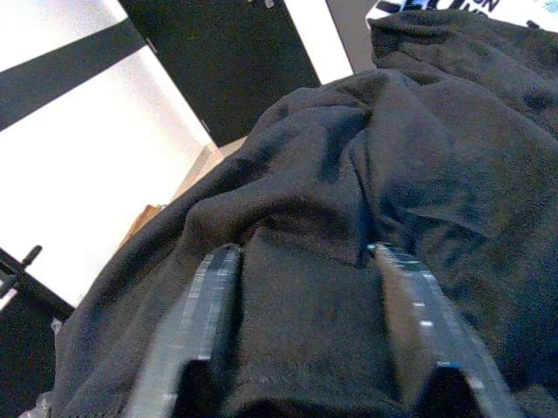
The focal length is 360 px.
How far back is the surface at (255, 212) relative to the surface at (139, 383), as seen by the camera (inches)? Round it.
2 in.

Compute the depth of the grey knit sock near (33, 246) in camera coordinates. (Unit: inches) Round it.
This image doesn't seem to have a grey knit sock in it.

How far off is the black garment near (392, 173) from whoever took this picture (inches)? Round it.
4 in.

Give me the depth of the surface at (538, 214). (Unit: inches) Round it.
4 in.

